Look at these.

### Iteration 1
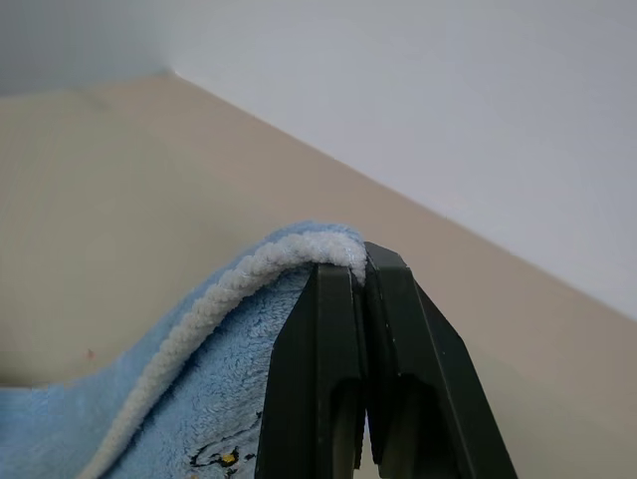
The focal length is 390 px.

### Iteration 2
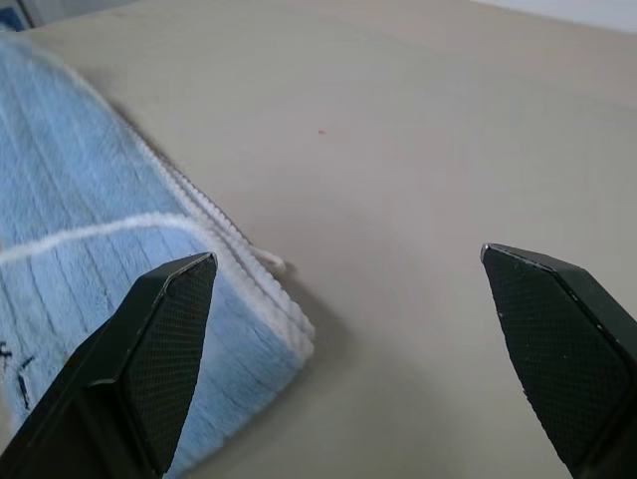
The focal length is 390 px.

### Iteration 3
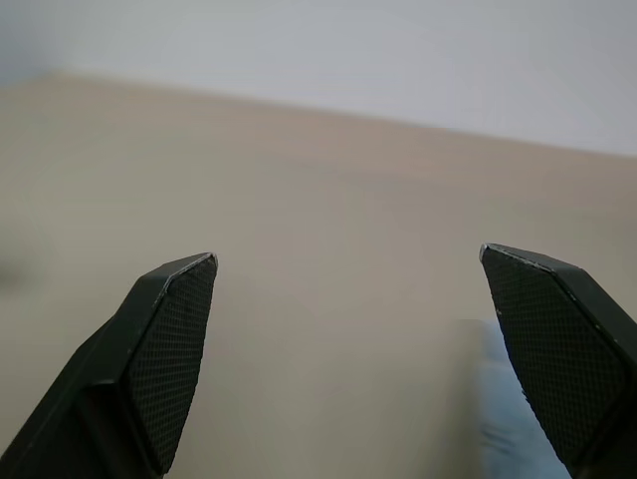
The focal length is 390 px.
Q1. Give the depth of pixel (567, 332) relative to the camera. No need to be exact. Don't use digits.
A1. Seven centimetres.

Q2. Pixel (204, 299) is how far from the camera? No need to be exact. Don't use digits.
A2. Nine centimetres.

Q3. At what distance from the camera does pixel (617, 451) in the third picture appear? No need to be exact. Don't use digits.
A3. Six centimetres.

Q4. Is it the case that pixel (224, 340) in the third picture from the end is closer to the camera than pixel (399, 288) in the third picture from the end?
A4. No.

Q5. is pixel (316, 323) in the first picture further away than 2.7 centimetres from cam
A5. Yes.

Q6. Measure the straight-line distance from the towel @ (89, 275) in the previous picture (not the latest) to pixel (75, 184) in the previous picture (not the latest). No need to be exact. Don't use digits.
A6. Eight centimetres.

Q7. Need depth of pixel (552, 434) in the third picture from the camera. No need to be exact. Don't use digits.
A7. Seven centimetres.

